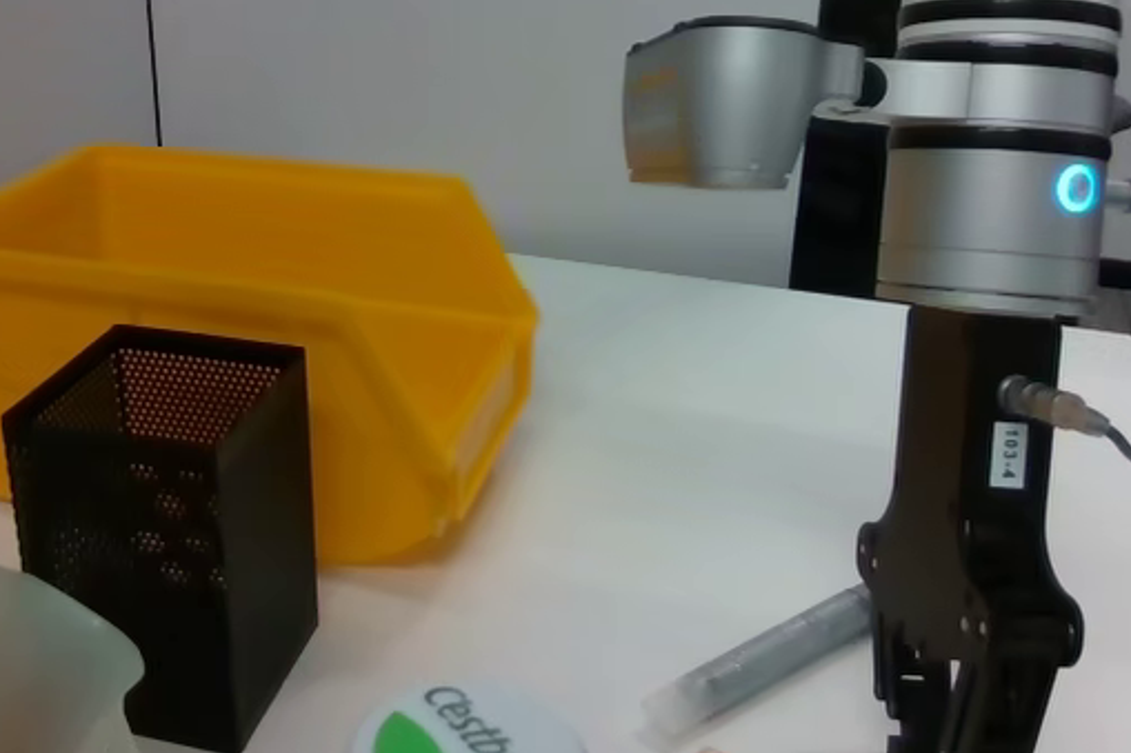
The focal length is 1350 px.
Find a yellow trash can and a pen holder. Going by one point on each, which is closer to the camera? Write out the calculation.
Yellow trash can: at (372, 269), depth ~ 59.5 cm
Pen holder: at (161, 454), depth ~ 38.6 cm
Compare the depths: 38.6 < 59.5
Answer: pen holder
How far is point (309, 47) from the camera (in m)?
0.83
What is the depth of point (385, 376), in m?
0.46
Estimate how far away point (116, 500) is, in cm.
39.7
